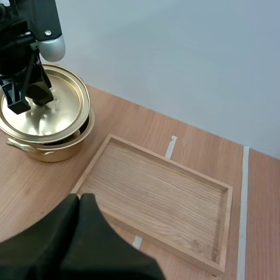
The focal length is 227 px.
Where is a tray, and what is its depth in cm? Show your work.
Position in the image: (157, 186)
Edge pixels: (89, 164), (227, 233)
Apparent span = √((227 - 89)² + (233 - 164)²) = 154 px
True span ≈ 25.7 cm
Distance = focal length × true span / apparent span = 227 × 25.7 / 154 = 37.9 cm
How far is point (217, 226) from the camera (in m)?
0.384
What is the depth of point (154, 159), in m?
0.451
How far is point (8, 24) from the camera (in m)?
0.258
